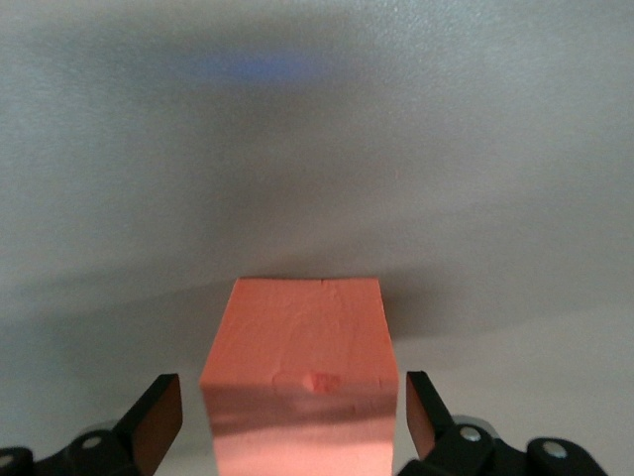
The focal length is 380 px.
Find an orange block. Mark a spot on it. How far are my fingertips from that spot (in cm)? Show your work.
Where the fingertips would meet: pixel (294, 379), depth ≈ 16.4 cm
Orange block: pixel (300, 376), depth ≈ 12.0 cm
Forward = object depth − fingertip depth = 12.0 − 16.4 = -4.4 cm
Right of the fingertips ≈ 0.5 cm
Down from the fingertips ≈ -1.7 cm
Distance = √(forward² + right² + down²) = √((-4.4)² + 0.5² + (-1.7)²) = 4.7 cm
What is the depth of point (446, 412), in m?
0.118
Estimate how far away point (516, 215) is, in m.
0.160
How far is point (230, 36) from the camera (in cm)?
13.0
